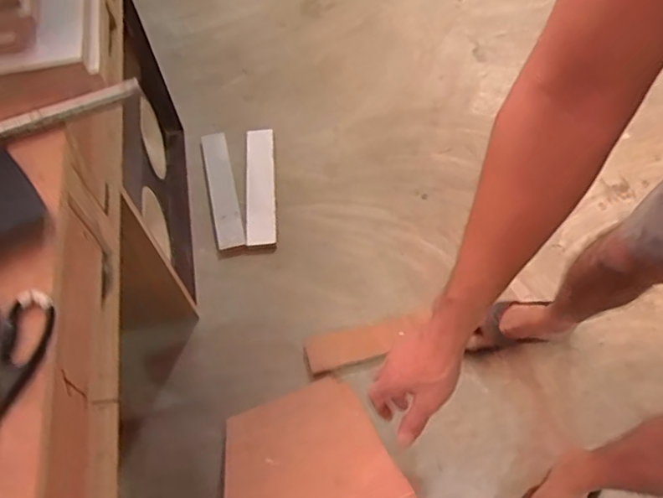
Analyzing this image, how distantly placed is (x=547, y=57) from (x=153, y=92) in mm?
1135

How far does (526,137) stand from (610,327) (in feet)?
3.044

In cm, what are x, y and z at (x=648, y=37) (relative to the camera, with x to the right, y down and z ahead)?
(17.8, -11.9, 30.2)

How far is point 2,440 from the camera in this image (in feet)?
1.440

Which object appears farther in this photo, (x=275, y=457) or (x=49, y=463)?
(x=275, y=457)

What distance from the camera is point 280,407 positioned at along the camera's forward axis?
1.020 meters

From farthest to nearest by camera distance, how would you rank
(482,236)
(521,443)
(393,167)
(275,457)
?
1. (393,167)
2. (521,443)
3. (275,457)
4. (482,236)

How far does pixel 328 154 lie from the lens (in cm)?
141.3

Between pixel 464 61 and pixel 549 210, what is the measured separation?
130.2 centimetres

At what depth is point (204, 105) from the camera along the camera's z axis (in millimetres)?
1473

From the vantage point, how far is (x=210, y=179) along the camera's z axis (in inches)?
53.41

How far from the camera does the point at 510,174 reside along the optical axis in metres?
0.389

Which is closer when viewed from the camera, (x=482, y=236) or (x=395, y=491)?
(x=482, y=236)

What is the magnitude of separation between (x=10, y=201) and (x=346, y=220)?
0.829 metres

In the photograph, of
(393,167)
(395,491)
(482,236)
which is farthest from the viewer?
(393,167)

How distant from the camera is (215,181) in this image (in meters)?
1.352

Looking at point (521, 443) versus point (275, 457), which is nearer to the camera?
point (275, 457)

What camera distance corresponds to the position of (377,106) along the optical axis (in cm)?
150.2

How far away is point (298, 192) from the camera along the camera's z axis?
4.419ft

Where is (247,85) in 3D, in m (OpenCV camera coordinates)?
(-0.241, -0.467, 1.537)

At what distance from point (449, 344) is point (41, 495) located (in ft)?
1.206

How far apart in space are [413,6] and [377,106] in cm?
44.6

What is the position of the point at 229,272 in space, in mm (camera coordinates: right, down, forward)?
(-233, 53, 1230)
